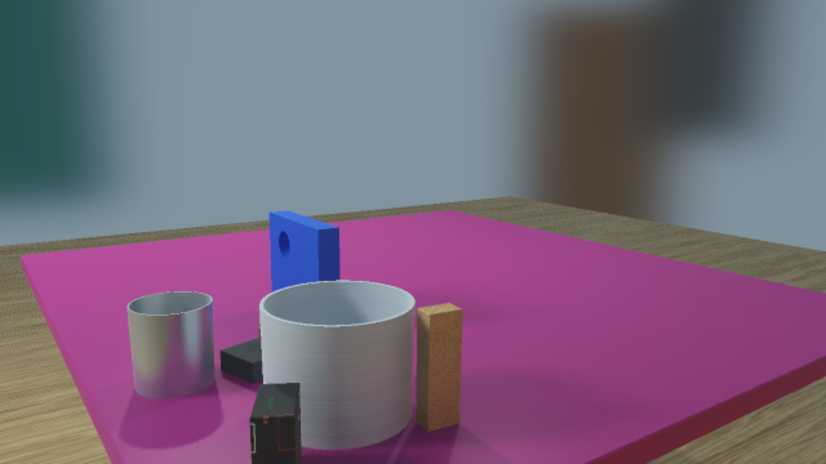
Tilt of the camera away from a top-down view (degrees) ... 79
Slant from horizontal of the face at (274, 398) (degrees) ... 0
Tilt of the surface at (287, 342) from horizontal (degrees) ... 89
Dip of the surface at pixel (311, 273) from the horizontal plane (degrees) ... 90
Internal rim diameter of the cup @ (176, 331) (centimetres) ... 8.3
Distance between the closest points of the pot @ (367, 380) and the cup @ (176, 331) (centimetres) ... 8.3
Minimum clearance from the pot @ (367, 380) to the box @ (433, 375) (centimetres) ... 0.5
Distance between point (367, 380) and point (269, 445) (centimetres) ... 10.8
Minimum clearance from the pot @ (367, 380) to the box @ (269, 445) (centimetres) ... 1.2
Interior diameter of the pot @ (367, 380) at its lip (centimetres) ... 14.1
